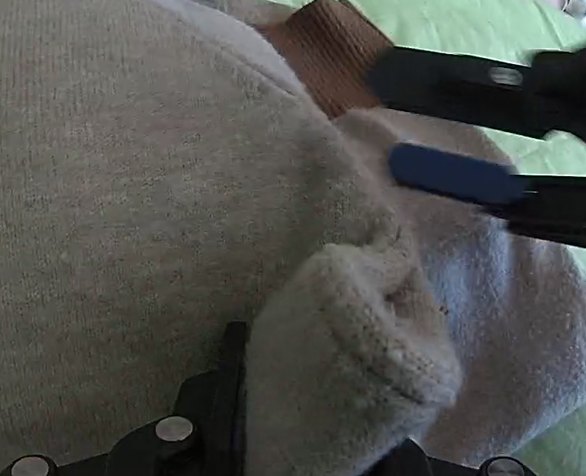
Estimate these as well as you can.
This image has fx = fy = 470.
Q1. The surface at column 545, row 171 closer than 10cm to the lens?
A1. No.

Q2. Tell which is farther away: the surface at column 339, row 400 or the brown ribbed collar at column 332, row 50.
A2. brown ribbed collar at column 332, row 50

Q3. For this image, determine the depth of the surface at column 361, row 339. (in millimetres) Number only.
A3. 69

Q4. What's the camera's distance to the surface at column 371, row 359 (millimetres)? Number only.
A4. 68

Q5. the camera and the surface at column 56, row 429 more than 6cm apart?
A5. Yes.

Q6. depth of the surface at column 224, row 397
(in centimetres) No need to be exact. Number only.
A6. 8

